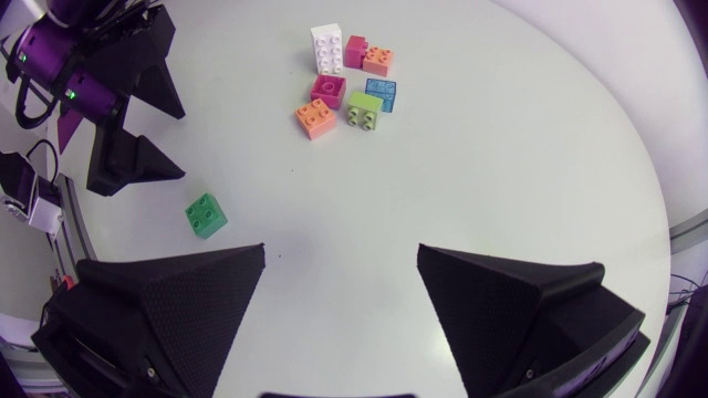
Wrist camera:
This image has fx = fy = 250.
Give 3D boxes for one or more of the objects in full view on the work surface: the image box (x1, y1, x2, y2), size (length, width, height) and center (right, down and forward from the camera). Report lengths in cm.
1. green toy block: [186, 193, 228, 239]; [3.6, 3.4, 2.2]; [-14.1, 1.9, 21.4] cm
2. green toy block: [347, 92, 383, 130]; [3.0, 2.6, 3.1]; [1.0, -8.6, 24.5] cm
3. orange toy block: [294, 98, 336, 140]; [3.3, 3.3, 2.2]; [-3.9, -8.0, 24.7] cm
4. magenta toy block: [310, 74, 346, 109]; [3.7, 3.6, 2.3]; [-2.6, -11.6, 25.9] cm

